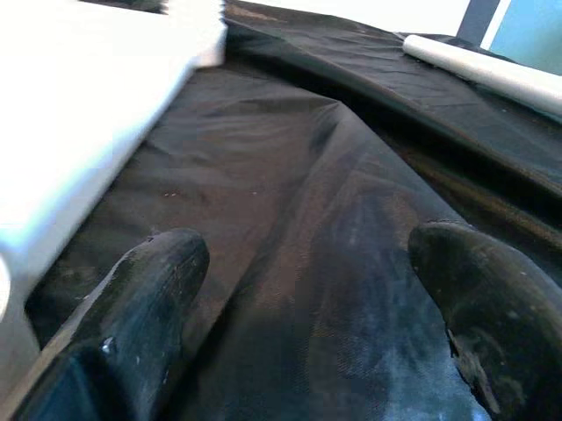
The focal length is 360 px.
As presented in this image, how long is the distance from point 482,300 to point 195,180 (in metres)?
0.15

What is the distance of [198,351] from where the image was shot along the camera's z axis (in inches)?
4.04

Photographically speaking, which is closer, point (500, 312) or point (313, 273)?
point (500, 312)

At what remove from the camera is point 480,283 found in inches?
2.79

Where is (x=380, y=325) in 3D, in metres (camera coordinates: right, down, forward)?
(0.032, 0.038, 0.113)

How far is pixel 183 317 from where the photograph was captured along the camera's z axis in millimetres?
85

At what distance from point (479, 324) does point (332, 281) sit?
0.06 metres

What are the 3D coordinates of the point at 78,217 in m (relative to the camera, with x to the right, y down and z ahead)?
(-0.089, 0.005, 0.154)

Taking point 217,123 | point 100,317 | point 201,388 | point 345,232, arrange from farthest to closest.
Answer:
point 217,123
point 345,232
point 201,388
point 100,317

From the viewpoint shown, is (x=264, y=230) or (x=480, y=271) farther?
(x=264, y=230)

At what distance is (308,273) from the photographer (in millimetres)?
127

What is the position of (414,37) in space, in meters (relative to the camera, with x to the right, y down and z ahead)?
(0.184, -0.234, 0.484)

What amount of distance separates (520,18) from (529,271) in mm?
922

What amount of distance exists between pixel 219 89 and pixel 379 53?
272mm

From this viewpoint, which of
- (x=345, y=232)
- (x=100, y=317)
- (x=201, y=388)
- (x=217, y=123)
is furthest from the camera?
(x=217, y=123)

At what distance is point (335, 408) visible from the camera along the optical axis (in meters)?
0.10

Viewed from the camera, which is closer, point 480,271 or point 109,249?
point 480,271

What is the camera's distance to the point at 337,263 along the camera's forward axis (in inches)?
5.08

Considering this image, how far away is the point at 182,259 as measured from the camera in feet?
0.27

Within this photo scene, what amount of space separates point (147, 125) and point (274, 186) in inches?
3.75

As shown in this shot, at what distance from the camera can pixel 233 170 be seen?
204mm

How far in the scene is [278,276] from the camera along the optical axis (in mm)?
127

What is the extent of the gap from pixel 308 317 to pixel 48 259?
3.96 inches
